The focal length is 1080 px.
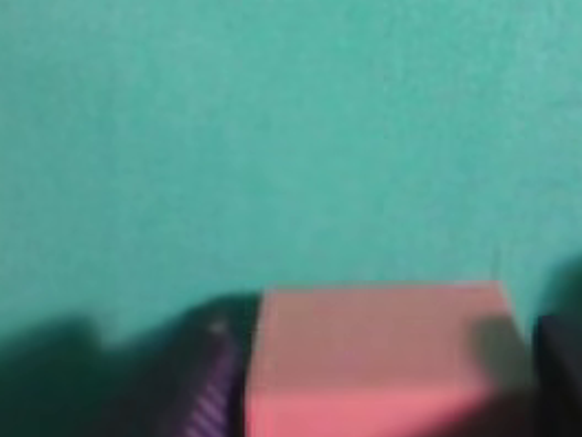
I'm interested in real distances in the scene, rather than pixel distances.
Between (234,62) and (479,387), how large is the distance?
0.059 m

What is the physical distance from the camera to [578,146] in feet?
0.476

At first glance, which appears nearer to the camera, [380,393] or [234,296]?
[380,393]

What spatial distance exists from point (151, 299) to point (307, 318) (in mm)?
38

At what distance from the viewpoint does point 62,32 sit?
0.472ft

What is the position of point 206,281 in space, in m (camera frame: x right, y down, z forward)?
(-0.011, 0.008, 0.150)

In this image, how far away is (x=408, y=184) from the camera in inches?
5.77

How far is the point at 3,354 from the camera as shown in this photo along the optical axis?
0.153m

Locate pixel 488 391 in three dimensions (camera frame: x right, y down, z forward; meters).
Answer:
(0.019, 0.016, 0.104)

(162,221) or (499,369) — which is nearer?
(499,369)

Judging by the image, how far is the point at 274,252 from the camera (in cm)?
14.9

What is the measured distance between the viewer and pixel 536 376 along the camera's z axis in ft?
0.348

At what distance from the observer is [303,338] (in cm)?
11.5

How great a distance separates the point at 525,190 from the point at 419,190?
15mm

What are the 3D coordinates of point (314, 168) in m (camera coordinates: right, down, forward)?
(0.003, -0.007, 0.147)

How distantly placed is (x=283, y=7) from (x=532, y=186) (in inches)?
1.64

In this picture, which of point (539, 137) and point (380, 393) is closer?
point (380, 393)

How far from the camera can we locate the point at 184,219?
0.148 metres

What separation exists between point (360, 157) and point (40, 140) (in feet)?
0.139

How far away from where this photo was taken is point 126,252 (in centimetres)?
14.9

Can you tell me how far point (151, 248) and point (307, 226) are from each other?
0.83 inches
